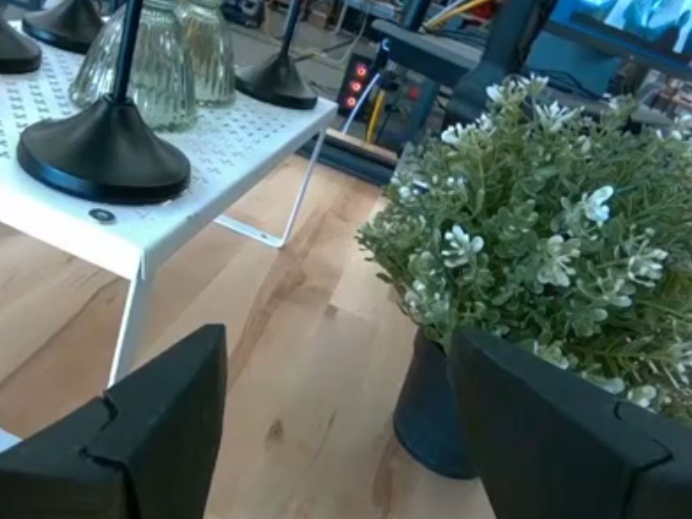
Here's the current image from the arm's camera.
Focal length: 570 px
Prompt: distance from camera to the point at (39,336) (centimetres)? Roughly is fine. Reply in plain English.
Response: The point at (39,336) sits 32 cm from the camera.

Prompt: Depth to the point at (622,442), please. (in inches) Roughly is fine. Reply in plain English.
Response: In this image, the depth of the point at (622,442) is roughly 3 in.

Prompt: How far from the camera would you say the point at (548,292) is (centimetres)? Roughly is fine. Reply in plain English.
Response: From where the picture was taken, the point at (548,292) is about 26 cm away.

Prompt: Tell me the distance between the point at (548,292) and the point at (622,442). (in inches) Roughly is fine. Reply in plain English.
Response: The point at (548,292) and the point at (622,442) sit about 8 in from each other.

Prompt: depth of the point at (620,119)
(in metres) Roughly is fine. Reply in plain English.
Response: Measured from the camera, the point at (620,119) is 0.29 m away.

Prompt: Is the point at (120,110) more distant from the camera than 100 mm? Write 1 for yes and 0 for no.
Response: 1

